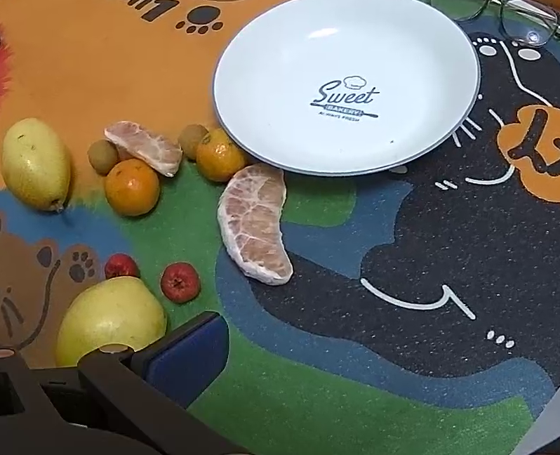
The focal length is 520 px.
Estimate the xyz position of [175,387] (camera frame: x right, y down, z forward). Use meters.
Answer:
(-0.024, 0.035, 0.110)

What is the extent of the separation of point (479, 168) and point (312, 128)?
13.1 centimetres

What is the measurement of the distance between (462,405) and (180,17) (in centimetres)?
45.4

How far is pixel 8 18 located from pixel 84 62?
0.218 m

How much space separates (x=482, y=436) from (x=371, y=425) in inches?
2.58

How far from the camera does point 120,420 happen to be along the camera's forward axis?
0.076 meters

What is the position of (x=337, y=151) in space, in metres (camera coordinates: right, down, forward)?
(0.042, -0.056, 0.384)

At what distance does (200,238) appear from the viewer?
0.376 m

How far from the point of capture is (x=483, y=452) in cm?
26.8

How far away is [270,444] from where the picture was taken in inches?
11.65

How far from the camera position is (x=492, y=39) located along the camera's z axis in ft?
1.413

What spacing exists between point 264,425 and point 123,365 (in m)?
0.228

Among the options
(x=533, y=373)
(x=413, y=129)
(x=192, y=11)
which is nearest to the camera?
(x=533, y=373)

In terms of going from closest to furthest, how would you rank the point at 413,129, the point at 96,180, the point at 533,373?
the point at 533,373, the point at 413,129, the point at 96,180

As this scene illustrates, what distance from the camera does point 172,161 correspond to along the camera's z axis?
38.0cm

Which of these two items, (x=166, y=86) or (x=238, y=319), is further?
(x=166, y=86)

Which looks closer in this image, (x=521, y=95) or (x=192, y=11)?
(x=521, y=95)

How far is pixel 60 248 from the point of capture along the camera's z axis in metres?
0.395

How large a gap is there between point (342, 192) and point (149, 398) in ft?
1.009

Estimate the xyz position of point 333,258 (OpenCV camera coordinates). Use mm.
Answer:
(36, 21, 350)

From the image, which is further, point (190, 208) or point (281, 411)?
point (190, 208)

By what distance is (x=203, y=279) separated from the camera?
1.178ft

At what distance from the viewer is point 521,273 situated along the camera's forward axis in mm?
318
